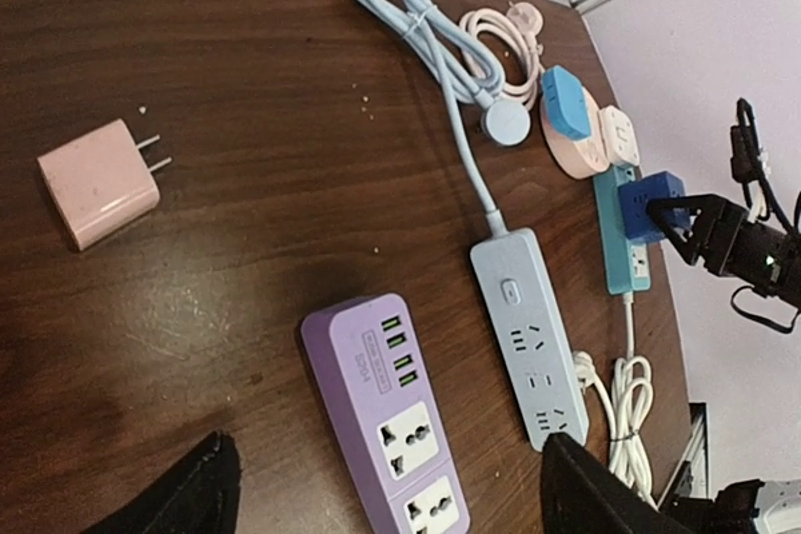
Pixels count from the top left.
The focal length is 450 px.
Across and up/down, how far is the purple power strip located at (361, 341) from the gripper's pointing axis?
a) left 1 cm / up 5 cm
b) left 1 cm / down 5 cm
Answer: b)
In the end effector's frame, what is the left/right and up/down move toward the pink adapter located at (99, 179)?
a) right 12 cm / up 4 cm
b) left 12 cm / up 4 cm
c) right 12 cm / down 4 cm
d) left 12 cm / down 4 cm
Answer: b)
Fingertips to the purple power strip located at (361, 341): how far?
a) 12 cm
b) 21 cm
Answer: a)
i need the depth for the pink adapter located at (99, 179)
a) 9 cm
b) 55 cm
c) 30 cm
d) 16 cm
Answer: d)
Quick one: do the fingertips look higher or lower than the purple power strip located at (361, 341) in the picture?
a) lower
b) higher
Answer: a)
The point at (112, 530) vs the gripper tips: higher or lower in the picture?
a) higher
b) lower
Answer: b)
